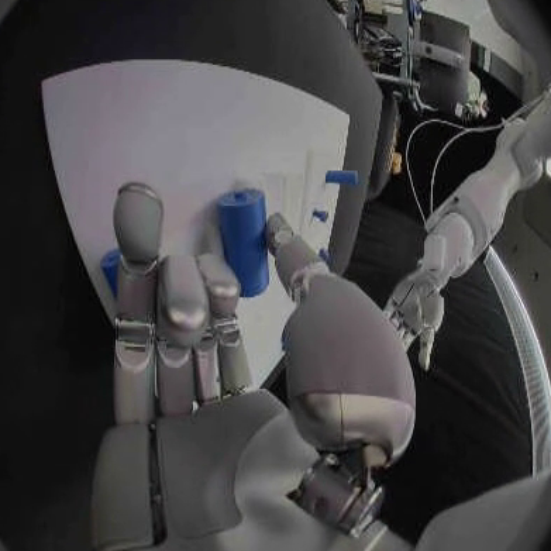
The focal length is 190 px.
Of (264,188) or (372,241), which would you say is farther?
(372,241)

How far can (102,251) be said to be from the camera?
0.073m

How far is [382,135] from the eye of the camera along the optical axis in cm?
111.4

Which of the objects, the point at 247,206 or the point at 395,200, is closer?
the point at 247,206

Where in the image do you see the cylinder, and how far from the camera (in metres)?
[245,240], 0.125 metres

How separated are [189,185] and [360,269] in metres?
1.498

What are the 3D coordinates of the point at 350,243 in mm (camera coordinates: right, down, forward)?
(282, -98, 685)

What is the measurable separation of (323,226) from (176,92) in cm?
29.2

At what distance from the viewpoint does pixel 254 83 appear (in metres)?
0.116

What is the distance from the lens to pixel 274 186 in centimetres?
17.5

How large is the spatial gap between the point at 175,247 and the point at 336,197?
12.60 inches

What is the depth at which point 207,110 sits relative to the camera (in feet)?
0.317

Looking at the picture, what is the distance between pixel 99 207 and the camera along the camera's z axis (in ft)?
0.214

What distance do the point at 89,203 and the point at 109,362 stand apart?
0.302ft

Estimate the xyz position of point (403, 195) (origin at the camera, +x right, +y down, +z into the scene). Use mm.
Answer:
(1951, -966, 2439)

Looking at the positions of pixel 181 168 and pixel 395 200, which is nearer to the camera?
pixel 181 168

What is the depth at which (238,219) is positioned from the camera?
0.388ft

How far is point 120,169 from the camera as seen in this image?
6.8 cm
